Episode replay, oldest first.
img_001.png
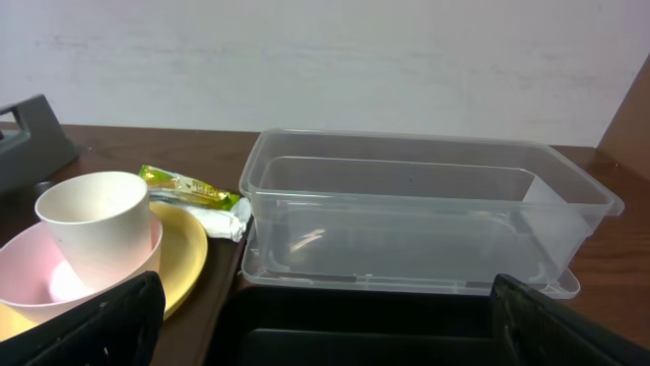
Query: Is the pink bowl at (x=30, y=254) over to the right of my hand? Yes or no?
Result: no
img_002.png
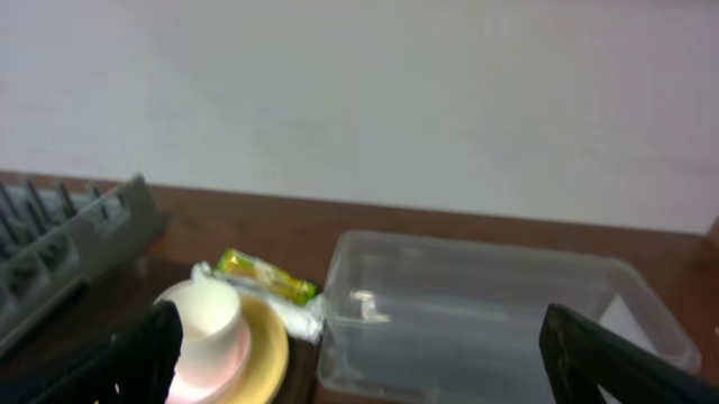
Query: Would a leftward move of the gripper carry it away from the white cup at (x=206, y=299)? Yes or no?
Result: no
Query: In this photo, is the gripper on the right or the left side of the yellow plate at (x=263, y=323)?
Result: right
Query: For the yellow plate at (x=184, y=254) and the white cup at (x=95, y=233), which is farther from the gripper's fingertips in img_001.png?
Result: yellow plate
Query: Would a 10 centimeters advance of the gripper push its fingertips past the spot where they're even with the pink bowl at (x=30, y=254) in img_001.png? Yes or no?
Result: no
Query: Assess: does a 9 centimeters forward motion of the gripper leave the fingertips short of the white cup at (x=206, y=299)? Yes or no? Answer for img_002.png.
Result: yes
